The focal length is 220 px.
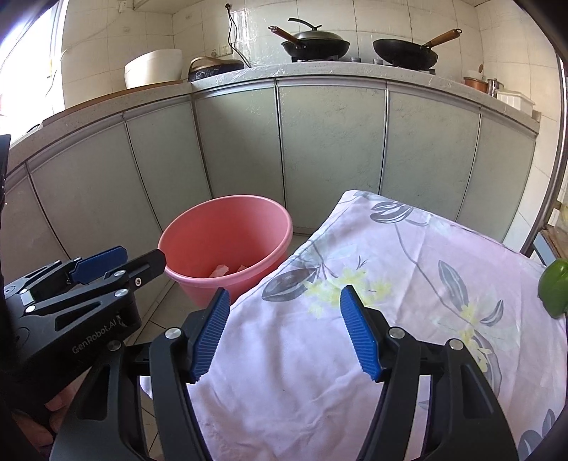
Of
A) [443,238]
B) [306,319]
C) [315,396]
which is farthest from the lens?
[443,238]

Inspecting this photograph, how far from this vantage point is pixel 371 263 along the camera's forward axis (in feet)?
0.895

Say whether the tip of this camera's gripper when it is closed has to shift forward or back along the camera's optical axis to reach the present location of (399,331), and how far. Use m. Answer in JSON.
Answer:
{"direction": "back", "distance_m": 0.056}

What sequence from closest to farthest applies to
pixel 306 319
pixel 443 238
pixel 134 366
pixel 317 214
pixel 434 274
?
pixel 134 366
pixel 306 319
pixel 434 274
pixel 443 238
pixel 317 214

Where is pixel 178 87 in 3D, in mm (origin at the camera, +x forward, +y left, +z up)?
(640, 419, 575)

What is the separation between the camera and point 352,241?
31.0cm

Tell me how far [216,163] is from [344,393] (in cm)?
98.4

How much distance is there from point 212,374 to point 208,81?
37.04 inches

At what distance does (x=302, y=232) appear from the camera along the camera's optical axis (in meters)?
1.049

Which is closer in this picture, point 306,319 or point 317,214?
point 306,319

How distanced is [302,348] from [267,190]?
0.829 metres

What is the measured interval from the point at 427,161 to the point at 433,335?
72.9 centimetres

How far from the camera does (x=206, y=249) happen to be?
17.34 inches

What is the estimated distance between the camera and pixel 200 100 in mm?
756

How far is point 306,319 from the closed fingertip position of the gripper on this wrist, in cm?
10.6

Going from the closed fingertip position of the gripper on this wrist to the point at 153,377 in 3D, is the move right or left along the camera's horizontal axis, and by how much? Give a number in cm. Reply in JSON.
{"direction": "left", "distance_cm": 4.2}

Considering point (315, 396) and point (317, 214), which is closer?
point (315, 396)

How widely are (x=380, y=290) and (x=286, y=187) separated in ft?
2.421

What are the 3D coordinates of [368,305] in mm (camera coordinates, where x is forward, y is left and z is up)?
(223, -94, -80)

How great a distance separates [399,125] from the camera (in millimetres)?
628

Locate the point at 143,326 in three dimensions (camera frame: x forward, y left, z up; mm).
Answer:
(673, 554, -364)

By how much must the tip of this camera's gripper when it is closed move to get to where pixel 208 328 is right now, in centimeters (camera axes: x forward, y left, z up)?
(-4.8, 3.3, -0.3)

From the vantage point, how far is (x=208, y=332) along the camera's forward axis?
0.264 feet

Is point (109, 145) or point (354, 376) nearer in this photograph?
point (354, 376)

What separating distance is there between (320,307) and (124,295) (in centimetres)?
19.6

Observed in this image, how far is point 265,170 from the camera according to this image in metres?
0.896

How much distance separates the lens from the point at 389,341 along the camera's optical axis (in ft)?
0.227
